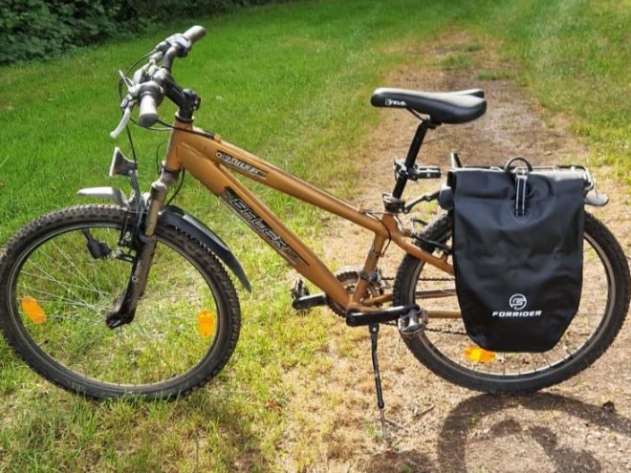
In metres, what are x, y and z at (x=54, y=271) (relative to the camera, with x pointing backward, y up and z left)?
(-3.03, -0.17, 1.23)

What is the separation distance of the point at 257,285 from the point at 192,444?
4.26 ft

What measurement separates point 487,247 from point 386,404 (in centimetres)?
95

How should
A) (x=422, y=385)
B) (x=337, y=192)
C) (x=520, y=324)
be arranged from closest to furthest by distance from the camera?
(x=520, y=324)
(x=422, y=385)
(x=337, y=192)

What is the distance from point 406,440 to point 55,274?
70.6 inches

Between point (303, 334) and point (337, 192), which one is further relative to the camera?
point (337, 192)

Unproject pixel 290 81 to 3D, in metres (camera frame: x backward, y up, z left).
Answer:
(-8.15, 1.96, 0.32)

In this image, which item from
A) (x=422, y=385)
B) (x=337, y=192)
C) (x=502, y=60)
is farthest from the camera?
(x=502, y=60)

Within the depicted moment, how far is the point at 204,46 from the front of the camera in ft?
34.7

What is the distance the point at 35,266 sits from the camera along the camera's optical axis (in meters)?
2.83

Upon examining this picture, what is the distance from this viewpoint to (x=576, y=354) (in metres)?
2.90

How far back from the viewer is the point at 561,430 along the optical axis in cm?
276

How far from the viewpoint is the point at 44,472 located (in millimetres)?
2572

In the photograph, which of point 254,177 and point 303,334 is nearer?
point 254,177

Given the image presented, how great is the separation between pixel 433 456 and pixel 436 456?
0.01m

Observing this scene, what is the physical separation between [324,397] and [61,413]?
3.87ft

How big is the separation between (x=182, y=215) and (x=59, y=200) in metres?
2.59

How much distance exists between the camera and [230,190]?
263 cm

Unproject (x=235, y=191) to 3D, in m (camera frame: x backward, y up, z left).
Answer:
(-2.63, 0.18, 0.33)

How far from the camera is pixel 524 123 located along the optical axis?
6.39 metres

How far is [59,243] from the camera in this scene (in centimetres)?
279

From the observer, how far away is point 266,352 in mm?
3303

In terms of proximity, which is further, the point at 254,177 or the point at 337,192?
the point at 337,192
